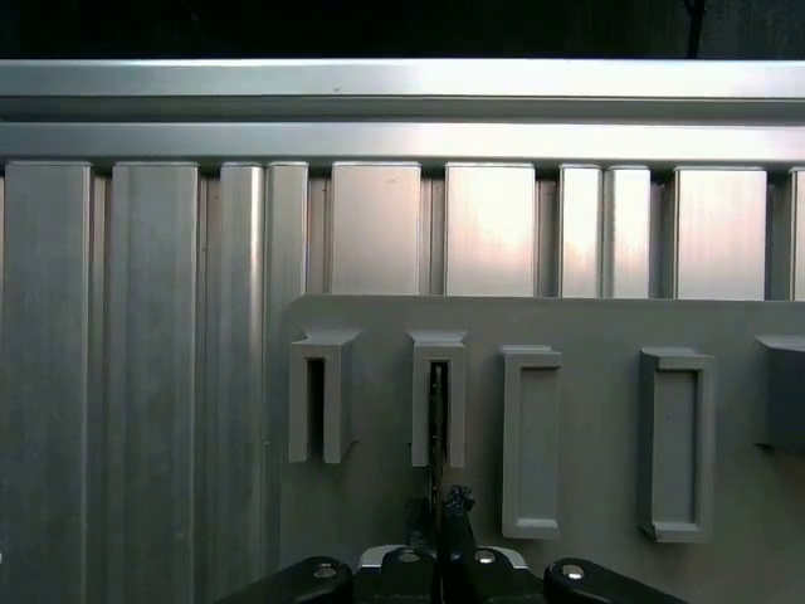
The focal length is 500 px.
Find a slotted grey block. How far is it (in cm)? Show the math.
Position in the image: (677, 380)
Opposite edges: (676, 347), (676, 541)
Apparent size = 541 - 347 = 194 px
Real size ~ 6.0 cm
Depth = focal length * real size / apparent size = 500 * 6.0 / 194 = 15.5 cm
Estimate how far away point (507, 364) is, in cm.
15.4
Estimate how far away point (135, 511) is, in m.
0.176
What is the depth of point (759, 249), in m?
0.169
